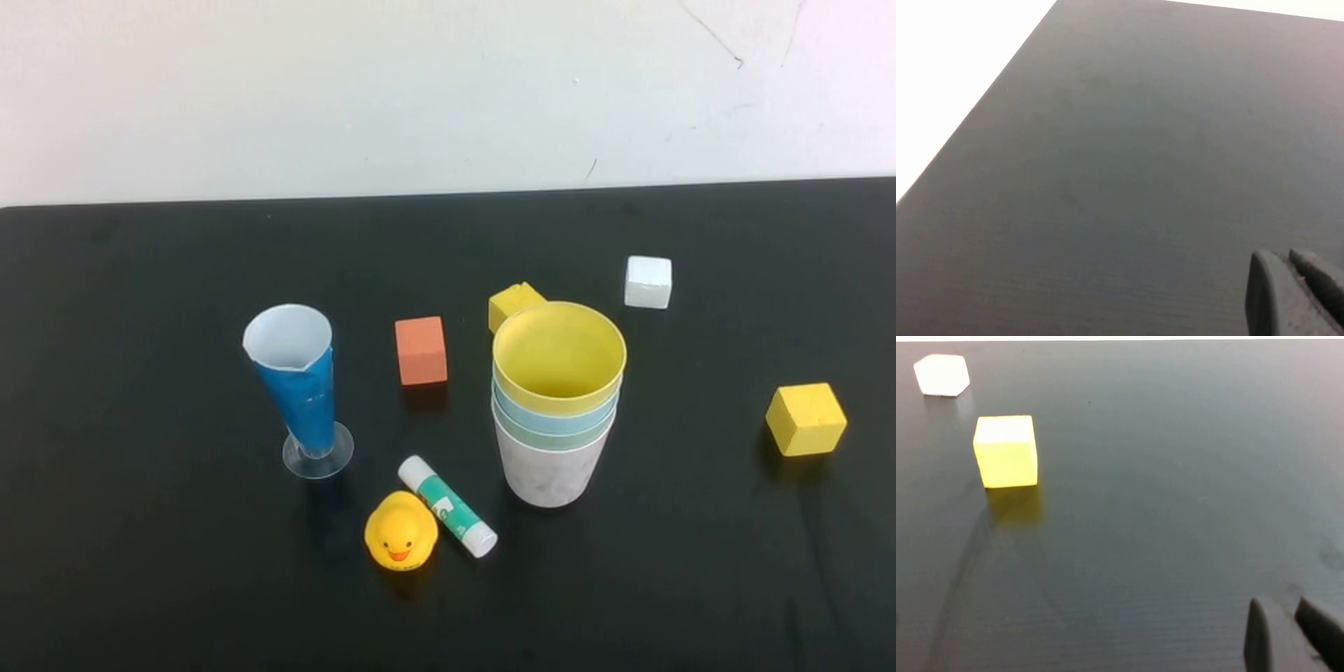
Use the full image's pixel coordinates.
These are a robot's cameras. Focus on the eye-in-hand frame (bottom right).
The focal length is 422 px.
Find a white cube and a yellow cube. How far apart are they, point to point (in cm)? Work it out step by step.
White cube: pixel (942, 375), depth: about 34.4 cm
Yellow cube: pixel (1005, 451), depth: about 24.5 cm
Difference in the image plane: about 10.7 cm
Depth difference = 34.4 - 24.5 = 9.9 cm
Straight-line distance = sqrt(difference in the image plane^2 + depth difference^2) = sqrt(10.7^2 + 9.9^2) = 14.6 cm
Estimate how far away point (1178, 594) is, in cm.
19.9
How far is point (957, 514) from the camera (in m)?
0.242
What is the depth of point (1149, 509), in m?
0.245
